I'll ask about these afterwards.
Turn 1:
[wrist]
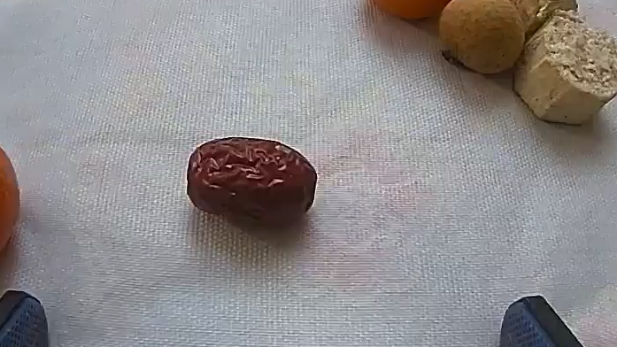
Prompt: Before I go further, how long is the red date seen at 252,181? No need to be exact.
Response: about 1 inch

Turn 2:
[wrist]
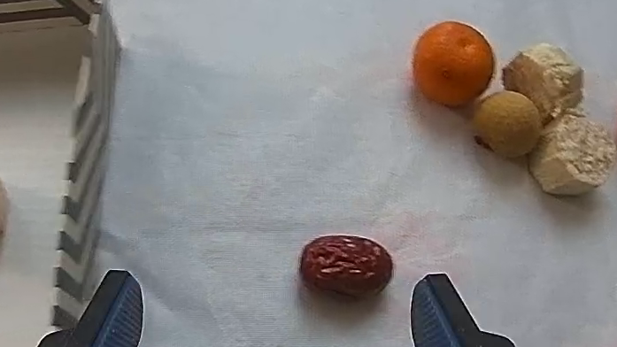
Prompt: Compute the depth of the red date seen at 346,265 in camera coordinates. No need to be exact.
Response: about 6 inches

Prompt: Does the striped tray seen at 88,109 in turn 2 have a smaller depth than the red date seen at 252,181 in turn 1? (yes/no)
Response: no

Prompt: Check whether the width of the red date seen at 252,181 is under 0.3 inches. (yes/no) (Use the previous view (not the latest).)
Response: no

